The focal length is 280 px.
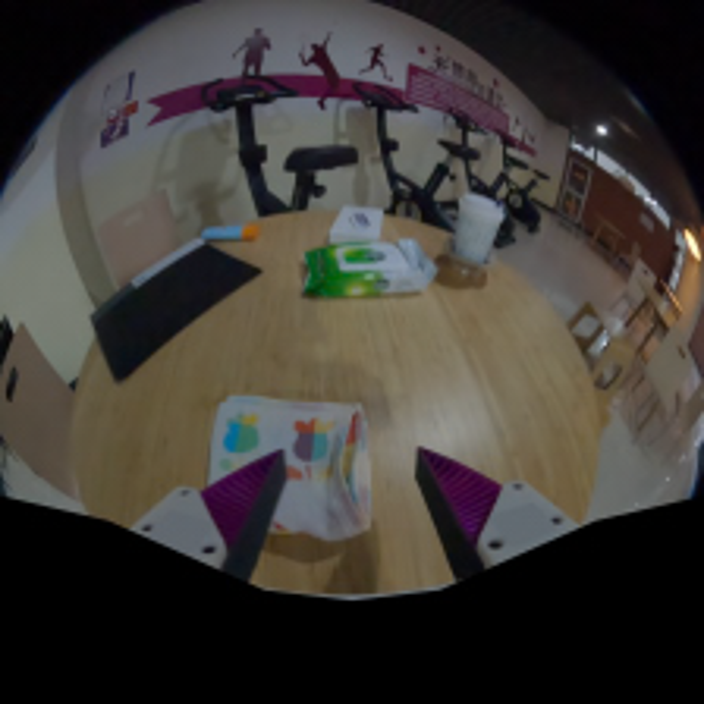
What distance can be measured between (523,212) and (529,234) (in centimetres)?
38.2

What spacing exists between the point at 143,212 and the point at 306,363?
46.10 inches

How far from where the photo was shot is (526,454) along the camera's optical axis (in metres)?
0.261

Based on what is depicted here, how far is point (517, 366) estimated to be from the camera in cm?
35.3

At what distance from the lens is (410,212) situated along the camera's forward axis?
6.195 feet

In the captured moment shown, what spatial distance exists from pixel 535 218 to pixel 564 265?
0.875 meters

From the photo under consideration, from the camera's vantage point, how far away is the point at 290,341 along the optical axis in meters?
0.361

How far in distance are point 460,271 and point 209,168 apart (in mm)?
1774

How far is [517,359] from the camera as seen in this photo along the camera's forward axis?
0.361 meters

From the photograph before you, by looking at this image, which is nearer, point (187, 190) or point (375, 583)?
point (375, 583)

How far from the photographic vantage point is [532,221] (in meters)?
3.043

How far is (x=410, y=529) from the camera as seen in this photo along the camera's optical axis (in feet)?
0.696

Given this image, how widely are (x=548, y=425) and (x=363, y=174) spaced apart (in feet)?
8.191

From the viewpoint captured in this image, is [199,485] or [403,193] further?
[403,193]

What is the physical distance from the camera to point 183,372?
1.030 ft

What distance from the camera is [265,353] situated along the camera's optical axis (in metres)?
0.344

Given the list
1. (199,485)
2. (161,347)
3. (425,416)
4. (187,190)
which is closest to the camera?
(199,485)

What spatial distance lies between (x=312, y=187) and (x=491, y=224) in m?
0.850

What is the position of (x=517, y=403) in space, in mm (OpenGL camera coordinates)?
(215, -69, -309)

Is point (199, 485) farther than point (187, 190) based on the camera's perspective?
No

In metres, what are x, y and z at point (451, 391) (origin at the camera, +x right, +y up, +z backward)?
(0.121, -0.049, -0.320)

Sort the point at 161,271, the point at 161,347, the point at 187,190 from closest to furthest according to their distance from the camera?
the point at 161,347
the point at 161,271
the point at 187,190

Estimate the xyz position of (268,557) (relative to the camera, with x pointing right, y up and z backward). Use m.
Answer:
(-0.075, -0.186, -0.185)
